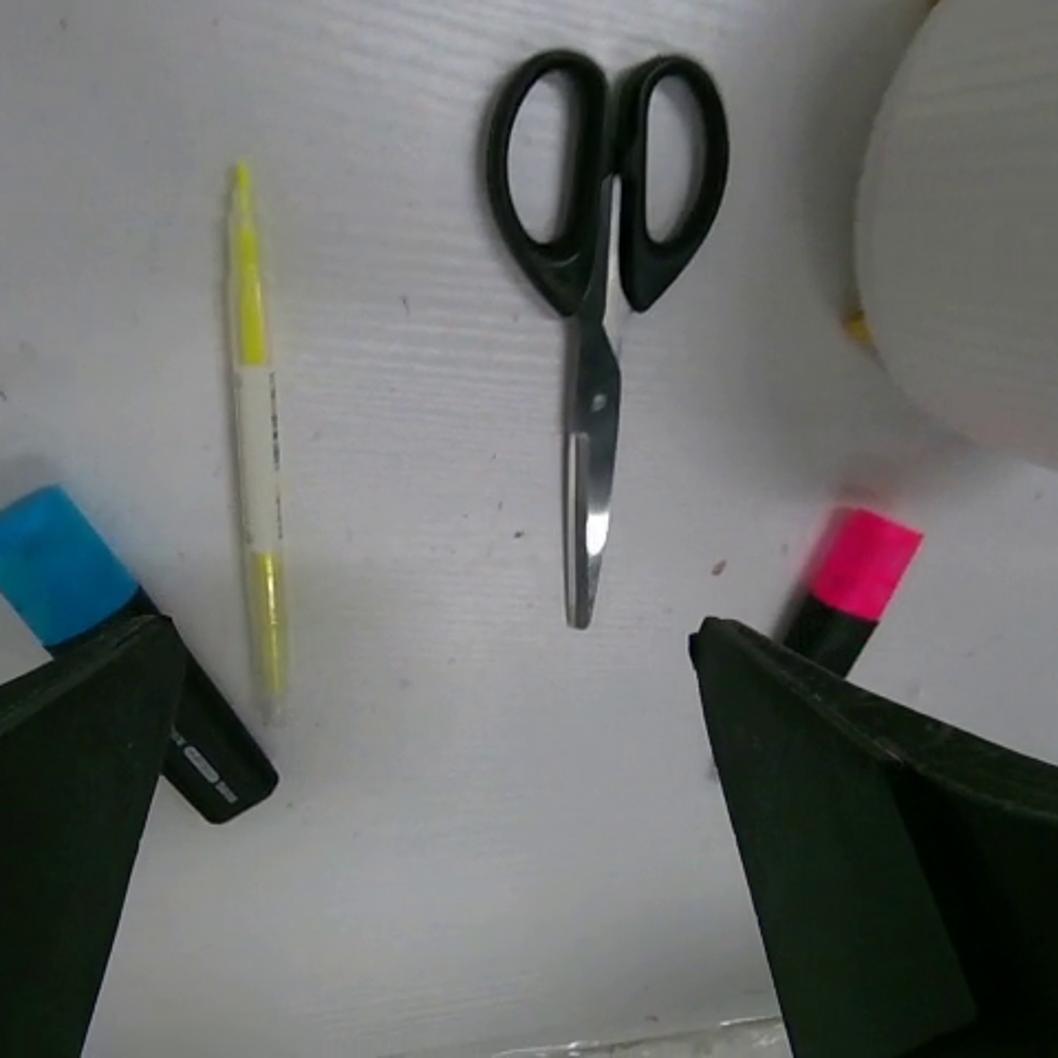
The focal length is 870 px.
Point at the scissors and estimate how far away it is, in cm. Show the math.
Location: (569, 265)
Edges: (607, 78), (607, 538)
Size in pixels = 538 − 78 = 460 px
Physical size ≈ 12.2 cm
Distance = focal length × physical size / size in pixels = 870 × 12.2 / 460 = 23.1 cm
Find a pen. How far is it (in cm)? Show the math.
Location: (256, 402)
Edges: (239, 164), (274, 698)
Size in pixels = √((274 − 239)² + (698 − 164)²) = 535 px
Physical size ≈ 14.0 cm
Distance = focal length × physical size / size in pixels = 870 × 14.0 / 535 = 22.8 cm
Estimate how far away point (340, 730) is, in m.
0.26
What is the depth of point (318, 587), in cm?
23.9
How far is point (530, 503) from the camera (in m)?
0.25
